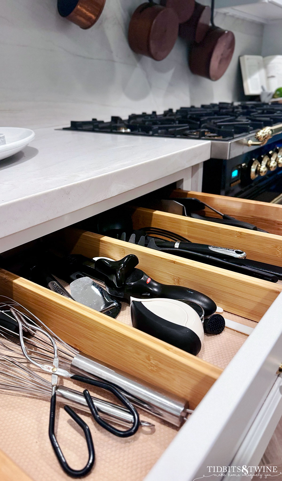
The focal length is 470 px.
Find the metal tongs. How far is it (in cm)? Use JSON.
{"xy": [67, 408], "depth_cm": 50.6}
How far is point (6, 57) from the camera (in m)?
0.990
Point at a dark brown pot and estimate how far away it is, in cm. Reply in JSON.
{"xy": [153, 30], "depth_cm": 125.7}
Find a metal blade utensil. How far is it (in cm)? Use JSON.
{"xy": [94, 296], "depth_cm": 64.7}
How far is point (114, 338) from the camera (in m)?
0.538
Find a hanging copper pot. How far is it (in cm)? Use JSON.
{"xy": [212, 54], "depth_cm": 151.2}
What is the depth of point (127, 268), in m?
0.633
